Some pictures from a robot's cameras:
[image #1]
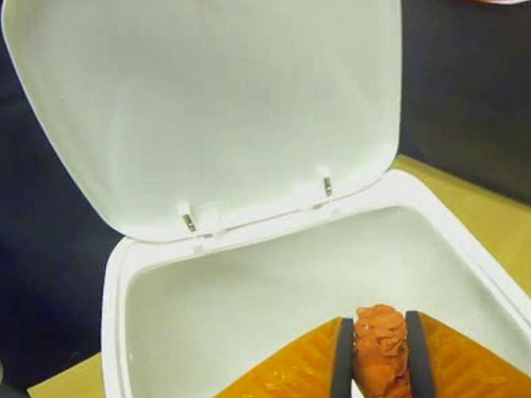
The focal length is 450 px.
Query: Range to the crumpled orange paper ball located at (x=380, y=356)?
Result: 13 cm
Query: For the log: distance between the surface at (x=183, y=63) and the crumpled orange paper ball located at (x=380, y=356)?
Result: 17 cm
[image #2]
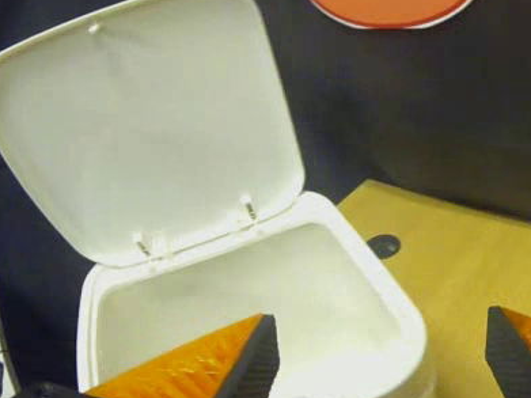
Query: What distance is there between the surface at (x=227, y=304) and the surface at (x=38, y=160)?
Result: 19 cm
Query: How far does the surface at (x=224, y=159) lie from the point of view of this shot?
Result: 31 cm
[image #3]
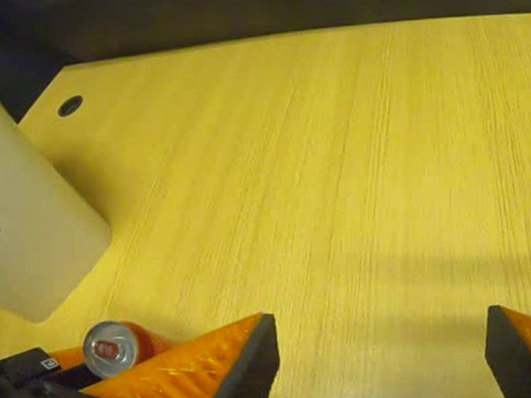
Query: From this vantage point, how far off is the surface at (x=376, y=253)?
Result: 35 cm
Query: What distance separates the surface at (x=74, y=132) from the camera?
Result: 62 cm
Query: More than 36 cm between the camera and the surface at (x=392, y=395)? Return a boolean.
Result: false
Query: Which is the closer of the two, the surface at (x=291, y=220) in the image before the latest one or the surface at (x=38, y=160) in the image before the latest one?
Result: the surface at (x=38, y=160) in the image before the latest one
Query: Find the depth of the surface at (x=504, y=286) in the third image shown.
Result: 29 cm
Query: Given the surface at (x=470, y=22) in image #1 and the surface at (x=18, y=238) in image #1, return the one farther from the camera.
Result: the surface at (x=18, y=238) in image #1
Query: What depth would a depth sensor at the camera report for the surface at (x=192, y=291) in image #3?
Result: 39 cm
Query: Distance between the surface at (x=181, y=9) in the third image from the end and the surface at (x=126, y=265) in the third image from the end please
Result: 16 cm
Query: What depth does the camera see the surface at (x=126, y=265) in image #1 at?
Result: 25 cm
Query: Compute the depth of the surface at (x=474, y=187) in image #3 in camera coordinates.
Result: 35 cm
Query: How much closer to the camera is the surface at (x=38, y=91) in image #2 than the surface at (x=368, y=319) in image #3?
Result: 7 cm
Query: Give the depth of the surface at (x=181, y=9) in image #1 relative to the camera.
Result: 19 cm
